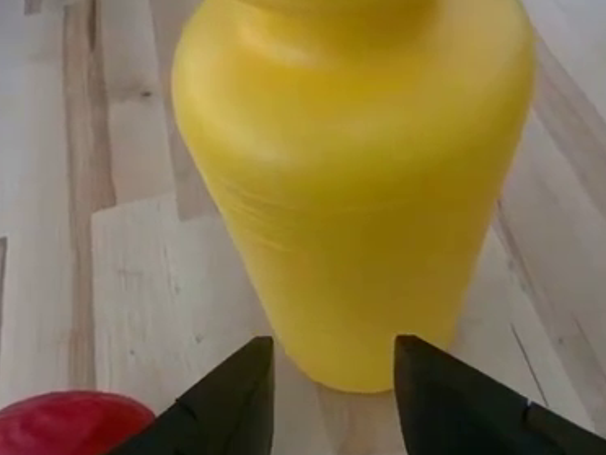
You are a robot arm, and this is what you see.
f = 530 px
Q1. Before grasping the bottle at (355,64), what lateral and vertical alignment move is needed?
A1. 0.1cm right, 5.6cm up

